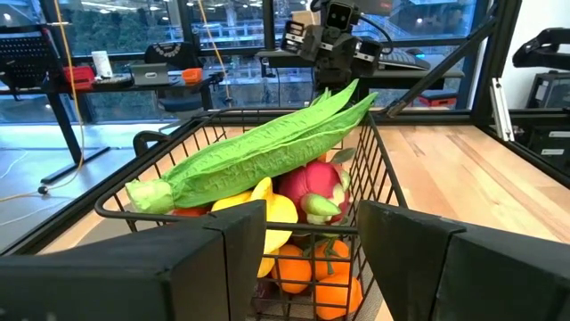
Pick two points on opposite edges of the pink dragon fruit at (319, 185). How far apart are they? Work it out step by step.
Actual size ≈ 7.3 cm
Edges: (281, 181), (347, 188)
Apparent size = √((347 − 281)² + (188 − 181)²) = 66 px
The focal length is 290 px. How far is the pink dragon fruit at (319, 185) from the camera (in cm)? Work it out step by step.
Depth = focal length × actual size ÷ apparent size = 290 × 7.3 ÷ 66 = 32.1 cm
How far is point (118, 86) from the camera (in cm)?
199.7
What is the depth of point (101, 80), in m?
2.080
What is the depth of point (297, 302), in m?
0.254
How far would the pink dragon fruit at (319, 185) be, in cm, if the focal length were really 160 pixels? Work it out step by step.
Depth = focal length × actual size ÷ apparent size = 160 × 7.3 ÷ 66 = 17.7 cm
